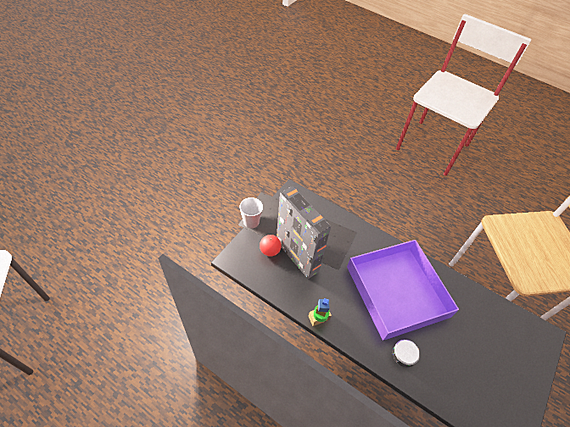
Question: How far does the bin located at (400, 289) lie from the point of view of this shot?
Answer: Approx. 1.55 m

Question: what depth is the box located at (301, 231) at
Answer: Approx. 1.40 m

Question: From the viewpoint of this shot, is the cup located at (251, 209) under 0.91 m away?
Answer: Nope

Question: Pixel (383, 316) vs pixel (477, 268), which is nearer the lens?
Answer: Pixel (383, 316)

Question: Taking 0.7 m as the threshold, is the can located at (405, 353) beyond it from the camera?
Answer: Yep

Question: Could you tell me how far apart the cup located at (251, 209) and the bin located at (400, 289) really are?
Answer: Approx. 0.66 m

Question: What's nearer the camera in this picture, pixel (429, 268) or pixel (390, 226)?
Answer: Pixel (429, 268)

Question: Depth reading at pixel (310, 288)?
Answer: Approx. 1.53 m

